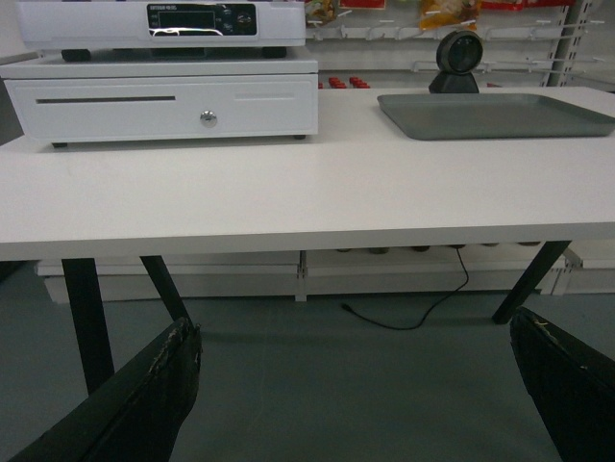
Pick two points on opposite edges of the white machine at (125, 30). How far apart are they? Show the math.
True size ≈ 35.2 cm
Endpoints: (21, 30), (304, 30)
Size in pixels = 304 - 21 = 283 px
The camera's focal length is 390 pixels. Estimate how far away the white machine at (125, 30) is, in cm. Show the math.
Depth = focal length × true size / size in pixels = 390 × 35.2 / 283 = 48.5 cm
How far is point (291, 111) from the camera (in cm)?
55.1
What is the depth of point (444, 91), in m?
0.861
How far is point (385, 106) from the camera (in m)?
0.757
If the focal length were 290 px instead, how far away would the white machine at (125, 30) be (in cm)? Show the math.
Depth = focal length × true size / size in pixels = 290 × 35.2 / 283 = 36.1 cm
